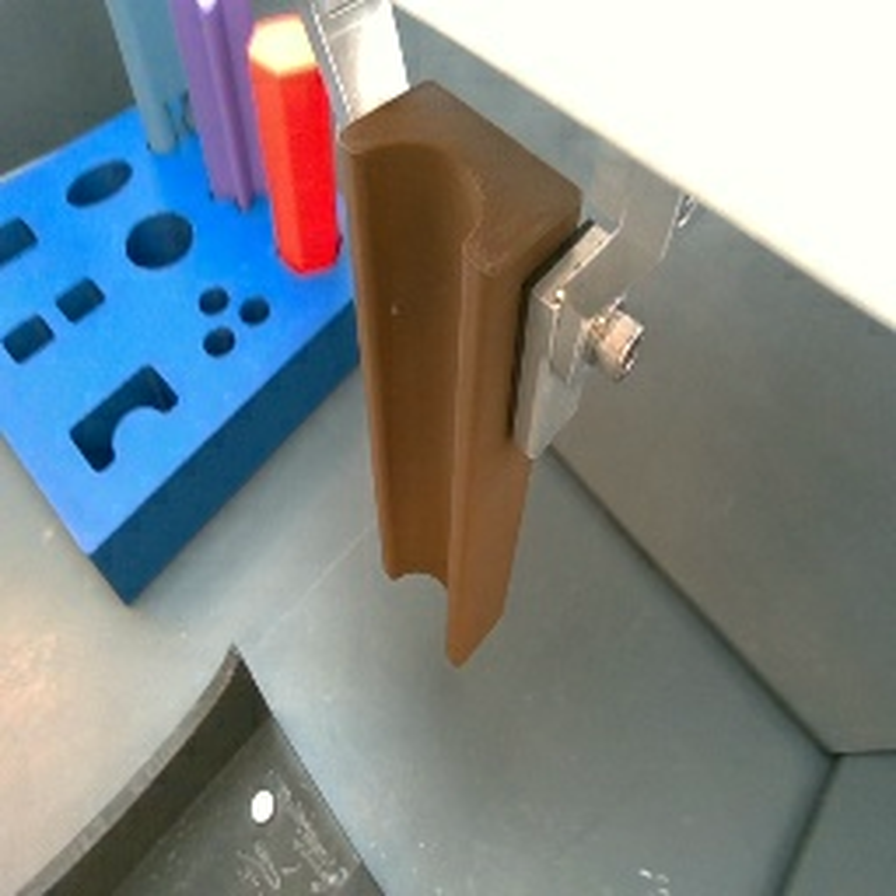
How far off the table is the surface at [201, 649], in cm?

0.0 centimetres.

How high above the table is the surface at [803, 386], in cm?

8.8 centimetres.

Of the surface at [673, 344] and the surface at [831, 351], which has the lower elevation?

The surface at [673, 344].

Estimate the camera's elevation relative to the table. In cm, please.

30.0 centimetres.

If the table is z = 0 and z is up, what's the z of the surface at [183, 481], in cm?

4.0 centimetres.

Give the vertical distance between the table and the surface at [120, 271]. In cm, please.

5.0 centimetres.

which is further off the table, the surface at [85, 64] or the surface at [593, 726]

The surface at [85, 64].

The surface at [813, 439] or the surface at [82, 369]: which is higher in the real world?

The surface at [813, 439].

